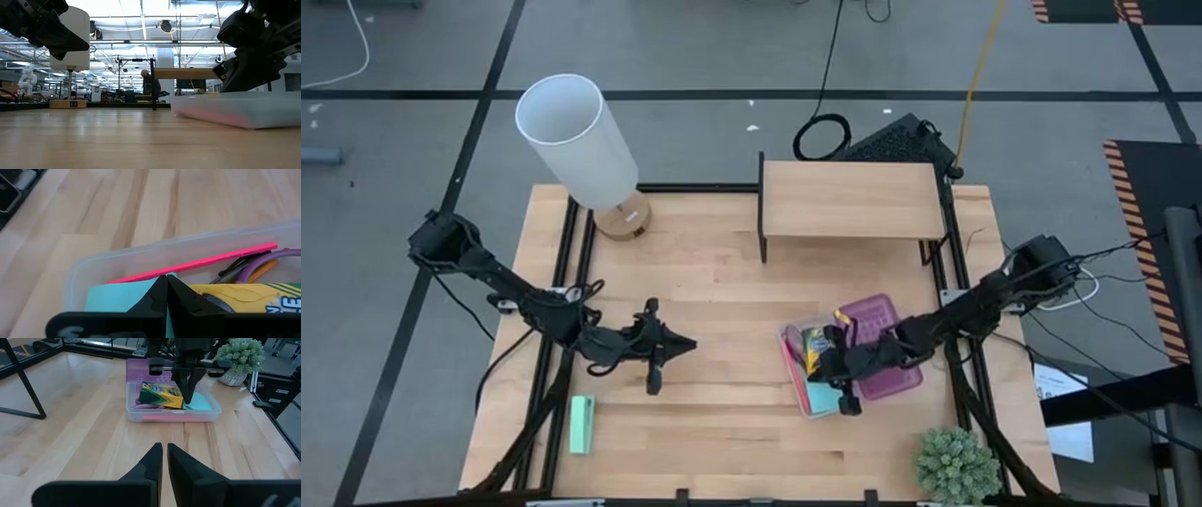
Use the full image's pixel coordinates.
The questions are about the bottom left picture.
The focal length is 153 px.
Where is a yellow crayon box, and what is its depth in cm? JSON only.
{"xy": [162, 395], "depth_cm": 34.2}
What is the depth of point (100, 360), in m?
0.574
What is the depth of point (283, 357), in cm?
366.2
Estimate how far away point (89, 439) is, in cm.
27.7
